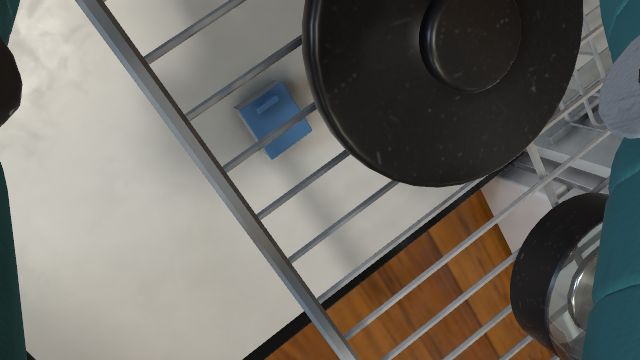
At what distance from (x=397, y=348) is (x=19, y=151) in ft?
1.589

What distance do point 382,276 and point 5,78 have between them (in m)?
0.999

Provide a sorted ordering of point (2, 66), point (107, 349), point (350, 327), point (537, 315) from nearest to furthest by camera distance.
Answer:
1. point (2, 66)
2. point (537, 315)
3. point (107, 349)
4. point (350, 327)

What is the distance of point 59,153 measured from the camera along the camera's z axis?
0.644m

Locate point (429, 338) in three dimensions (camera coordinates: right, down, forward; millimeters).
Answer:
(207, 299, 1110)

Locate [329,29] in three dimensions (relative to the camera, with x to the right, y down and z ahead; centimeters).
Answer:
(0.4, -6.4, 24.8)

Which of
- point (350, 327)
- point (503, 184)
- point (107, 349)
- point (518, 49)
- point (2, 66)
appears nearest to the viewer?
point (2, 66)

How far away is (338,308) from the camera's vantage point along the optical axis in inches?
40.15

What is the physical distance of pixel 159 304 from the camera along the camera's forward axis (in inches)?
28.76

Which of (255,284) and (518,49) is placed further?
(255,284)

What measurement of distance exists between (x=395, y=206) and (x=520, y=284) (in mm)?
476

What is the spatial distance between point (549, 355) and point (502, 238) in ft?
1.056

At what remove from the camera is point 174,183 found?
699 millimetres

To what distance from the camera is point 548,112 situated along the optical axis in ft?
0.987

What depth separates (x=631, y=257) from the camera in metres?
0.051

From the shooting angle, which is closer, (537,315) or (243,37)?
(537,315)

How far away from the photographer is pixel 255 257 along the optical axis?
76.3 cm

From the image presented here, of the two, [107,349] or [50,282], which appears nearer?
[50,282]

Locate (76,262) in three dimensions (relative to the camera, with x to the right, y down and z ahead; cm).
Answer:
(-28.2, 9.5, 68.0)

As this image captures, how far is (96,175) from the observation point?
0.664 meters

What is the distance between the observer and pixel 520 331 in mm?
1190

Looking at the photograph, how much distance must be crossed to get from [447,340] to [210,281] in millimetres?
569

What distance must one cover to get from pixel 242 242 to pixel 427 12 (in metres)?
0.539
